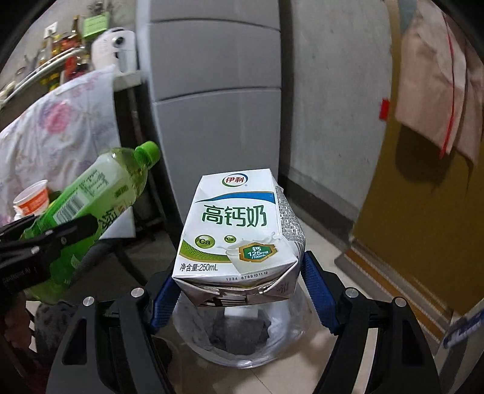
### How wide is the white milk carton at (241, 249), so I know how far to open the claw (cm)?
7.8 centimeters

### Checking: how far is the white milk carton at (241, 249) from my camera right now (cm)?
10.0 centimeters

